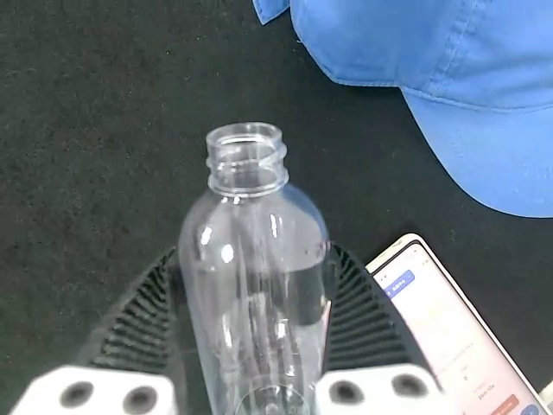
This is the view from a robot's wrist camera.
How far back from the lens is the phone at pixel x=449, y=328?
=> Approximately 23.7 cm
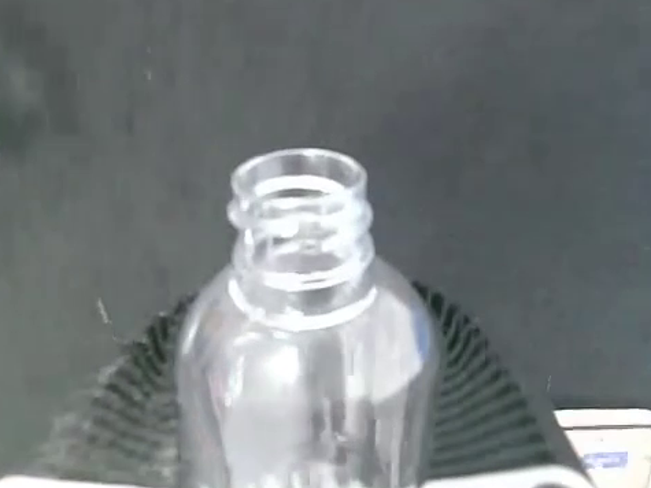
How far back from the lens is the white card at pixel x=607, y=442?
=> Approximately 26.4 cm
